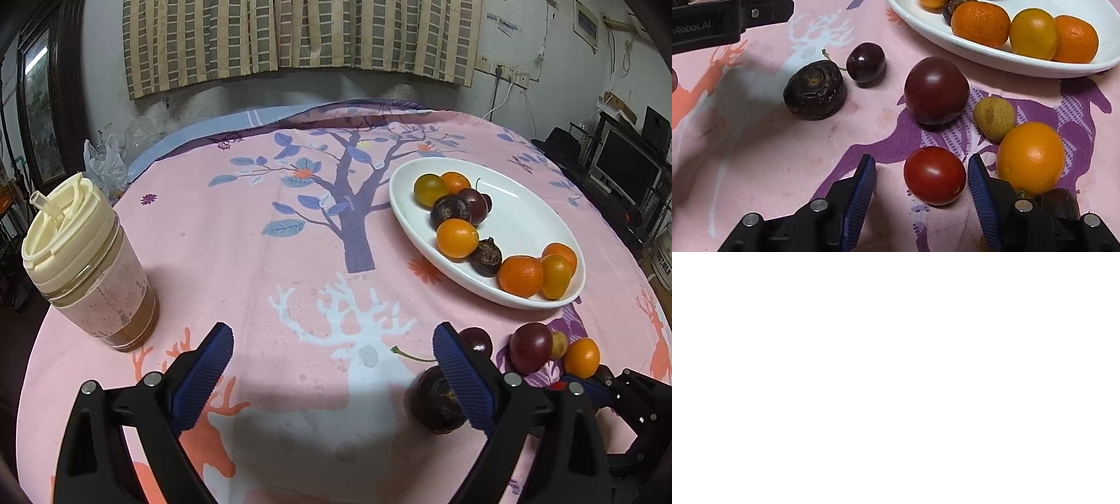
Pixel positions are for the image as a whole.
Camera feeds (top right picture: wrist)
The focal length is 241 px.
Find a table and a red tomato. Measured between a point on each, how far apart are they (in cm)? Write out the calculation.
Table: pixel (765, 146), depth: about 14.0 cm
Red tomato: pixel (935, 176), depth: about 10.5 cm
Gap across the image: about 11.5 cm
Depth gap = 14.0 - 10.5 = 3.5 cm
Straight-line distance = sqrt(gap across the image^2 + depth gap^2) = sqrt(11.5^2 + 3.5^2) = 12.0 cm
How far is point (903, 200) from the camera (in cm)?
12.0
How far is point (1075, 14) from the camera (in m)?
0.22
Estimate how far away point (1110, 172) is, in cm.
11.6
